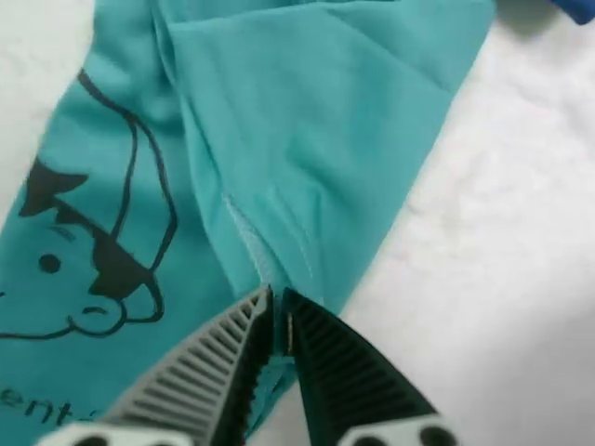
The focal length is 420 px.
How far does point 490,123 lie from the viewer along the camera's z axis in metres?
0.158

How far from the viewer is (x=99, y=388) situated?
0.181 m

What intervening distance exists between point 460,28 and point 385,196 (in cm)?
5.8

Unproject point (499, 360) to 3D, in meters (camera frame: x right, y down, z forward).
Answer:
(0.092, 0.063, 0.192)

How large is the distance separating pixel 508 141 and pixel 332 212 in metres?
0.074

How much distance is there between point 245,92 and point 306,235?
0.171 ft

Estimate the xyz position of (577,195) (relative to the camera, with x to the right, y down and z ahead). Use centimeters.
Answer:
(10.9, -1.1, 16.5)

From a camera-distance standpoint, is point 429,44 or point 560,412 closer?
point 429,44

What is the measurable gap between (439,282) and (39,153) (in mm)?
164

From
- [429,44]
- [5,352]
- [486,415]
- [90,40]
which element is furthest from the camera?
[486,415]

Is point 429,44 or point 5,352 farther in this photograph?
point 5,352

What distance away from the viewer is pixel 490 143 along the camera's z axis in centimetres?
16.0

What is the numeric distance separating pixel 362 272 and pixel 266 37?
0.287 feet

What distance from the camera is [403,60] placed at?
0.132 metres

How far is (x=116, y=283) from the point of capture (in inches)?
6.56

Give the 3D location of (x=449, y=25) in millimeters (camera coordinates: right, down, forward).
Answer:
(47, -62, 132)

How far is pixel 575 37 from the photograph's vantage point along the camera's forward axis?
0.147 metres

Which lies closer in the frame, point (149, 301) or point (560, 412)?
point (149, 301)

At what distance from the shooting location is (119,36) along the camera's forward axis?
0.457ft

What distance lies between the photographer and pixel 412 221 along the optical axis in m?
0.172

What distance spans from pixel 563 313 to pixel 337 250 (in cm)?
11.0

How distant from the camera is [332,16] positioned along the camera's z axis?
0.427 ft

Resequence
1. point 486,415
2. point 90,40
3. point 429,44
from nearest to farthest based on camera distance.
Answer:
point 429,44
point 90,40
point 486,415
